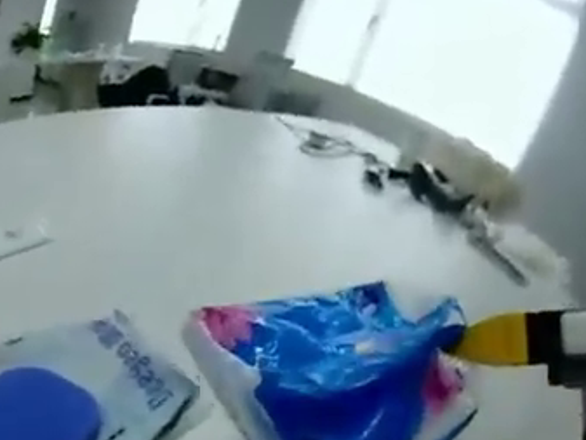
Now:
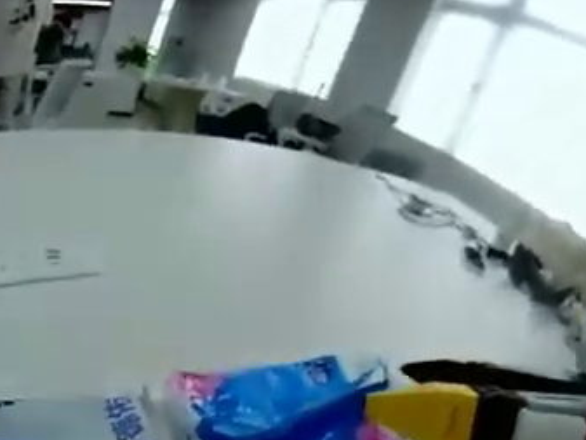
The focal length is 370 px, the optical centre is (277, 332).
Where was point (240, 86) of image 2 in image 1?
[137, 50]
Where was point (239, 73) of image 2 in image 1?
[134, 38]
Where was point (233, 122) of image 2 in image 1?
[135, 88]
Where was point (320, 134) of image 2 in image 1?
[220, 86]
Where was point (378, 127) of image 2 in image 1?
[276, 72]
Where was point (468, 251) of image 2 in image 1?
[369, 175]
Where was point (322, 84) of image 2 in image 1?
[218, 36]
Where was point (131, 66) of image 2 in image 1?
[27, 51]
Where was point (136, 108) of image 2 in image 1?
[35, 89]
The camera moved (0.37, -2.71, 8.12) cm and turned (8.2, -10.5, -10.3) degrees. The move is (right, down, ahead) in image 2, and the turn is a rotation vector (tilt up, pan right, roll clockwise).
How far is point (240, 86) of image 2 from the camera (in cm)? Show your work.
Match in image 1: (137, 50)
Lens distortion: too large to triangulate
Depth by eye: about 329.6 cm
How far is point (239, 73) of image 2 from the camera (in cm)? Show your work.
Match in image 1: (134, 38)
Lens distortion: too large to triangulate
Depth by eye: about 346.1 cm
